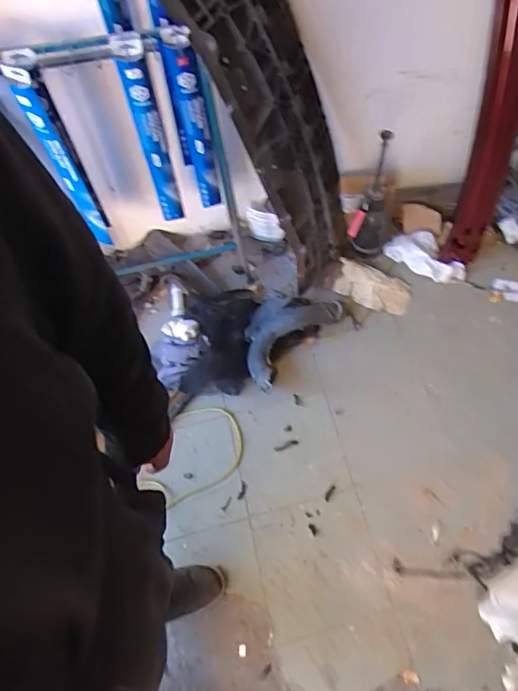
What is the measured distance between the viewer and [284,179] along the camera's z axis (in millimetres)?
1385

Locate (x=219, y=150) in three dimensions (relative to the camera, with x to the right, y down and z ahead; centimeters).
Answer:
(-10.0, -51.8, 131.7)

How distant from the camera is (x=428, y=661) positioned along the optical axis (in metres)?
1.251

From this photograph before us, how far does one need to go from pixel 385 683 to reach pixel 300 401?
28.96 inches

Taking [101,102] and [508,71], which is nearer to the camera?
[101,102]

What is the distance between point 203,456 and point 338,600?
1.718 feet

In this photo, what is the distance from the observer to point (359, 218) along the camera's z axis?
5.251 feet

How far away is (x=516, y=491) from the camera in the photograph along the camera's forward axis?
4.434 feet

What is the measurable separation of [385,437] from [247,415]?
421 mm

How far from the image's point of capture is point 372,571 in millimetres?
1332

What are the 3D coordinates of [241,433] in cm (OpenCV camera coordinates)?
(-4.6, 25.7, 155.8)

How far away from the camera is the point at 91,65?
112.2cm

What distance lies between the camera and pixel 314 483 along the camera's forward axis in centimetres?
146.5

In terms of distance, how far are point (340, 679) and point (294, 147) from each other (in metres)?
1.345

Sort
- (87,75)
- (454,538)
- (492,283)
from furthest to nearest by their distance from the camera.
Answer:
(492,283)
(454,538)
(87,75)

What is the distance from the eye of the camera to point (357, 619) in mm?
1295

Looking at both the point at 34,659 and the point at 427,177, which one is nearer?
the point at 34,659

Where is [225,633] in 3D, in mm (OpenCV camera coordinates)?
(-75, 711, 1333)

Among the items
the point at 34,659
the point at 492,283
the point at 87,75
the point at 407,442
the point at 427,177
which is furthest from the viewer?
the point at 427,177

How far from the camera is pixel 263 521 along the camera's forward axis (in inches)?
56.26

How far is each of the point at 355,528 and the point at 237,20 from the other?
4.222ft

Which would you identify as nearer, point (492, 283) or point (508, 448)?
point (508, 448)

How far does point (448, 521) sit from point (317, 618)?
422 mm
